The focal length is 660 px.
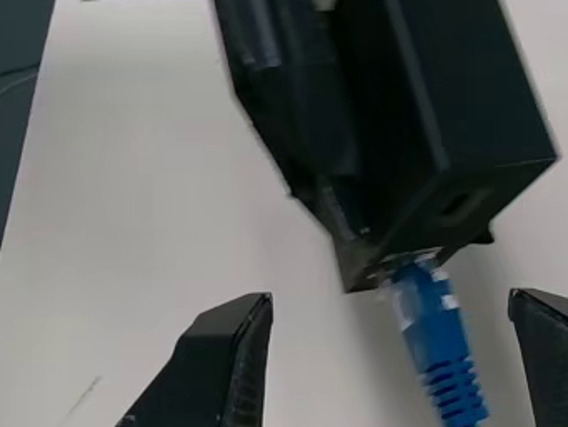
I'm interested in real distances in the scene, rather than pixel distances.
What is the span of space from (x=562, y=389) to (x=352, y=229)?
0.043 m

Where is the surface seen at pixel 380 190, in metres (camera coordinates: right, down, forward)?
(0.016, -0.004, 0.107)

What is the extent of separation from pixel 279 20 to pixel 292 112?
0.054ft

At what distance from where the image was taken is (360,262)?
115mm

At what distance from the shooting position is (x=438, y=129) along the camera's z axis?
9.5cm

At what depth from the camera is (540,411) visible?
3.71 inches

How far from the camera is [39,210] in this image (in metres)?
0.274

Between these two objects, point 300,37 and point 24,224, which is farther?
point 24,224

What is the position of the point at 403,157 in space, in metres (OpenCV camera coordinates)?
(0.018, -0.008, 0.100)

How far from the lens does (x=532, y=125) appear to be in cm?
9.6

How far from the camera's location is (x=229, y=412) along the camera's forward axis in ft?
0.225

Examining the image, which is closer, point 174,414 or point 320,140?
point 174,414

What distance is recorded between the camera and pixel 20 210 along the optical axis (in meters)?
0.276

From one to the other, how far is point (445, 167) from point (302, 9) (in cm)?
4.2

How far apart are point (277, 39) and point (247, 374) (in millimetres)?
59

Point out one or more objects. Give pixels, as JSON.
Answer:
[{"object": "blue Ethernet cable", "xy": [438, 346]}]

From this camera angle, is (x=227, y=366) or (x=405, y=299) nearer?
(x=227, y=366)

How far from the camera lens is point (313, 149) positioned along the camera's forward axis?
0.359ft
